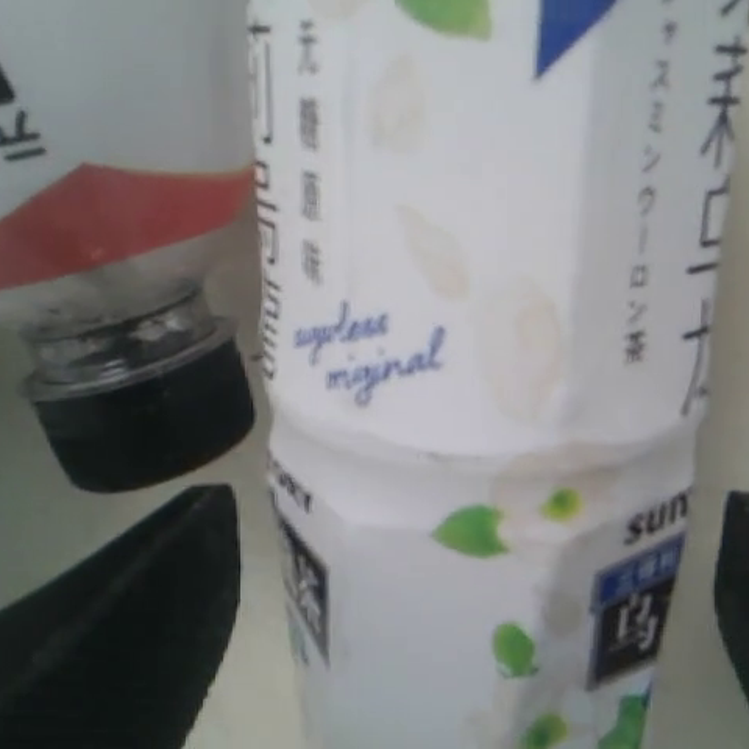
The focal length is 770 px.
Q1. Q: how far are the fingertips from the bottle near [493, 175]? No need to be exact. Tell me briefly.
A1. Estimated at 7 cm.

